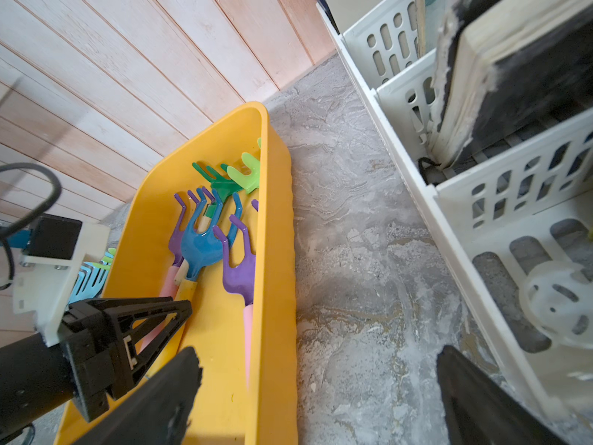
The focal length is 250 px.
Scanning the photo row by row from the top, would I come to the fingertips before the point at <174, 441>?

Yes.

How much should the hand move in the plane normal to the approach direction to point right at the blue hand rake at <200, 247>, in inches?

Left 6.2 inches; down 3.3 inches.

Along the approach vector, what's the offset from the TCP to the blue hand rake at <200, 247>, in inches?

8.1 inches.

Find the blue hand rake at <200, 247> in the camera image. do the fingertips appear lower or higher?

Lower.

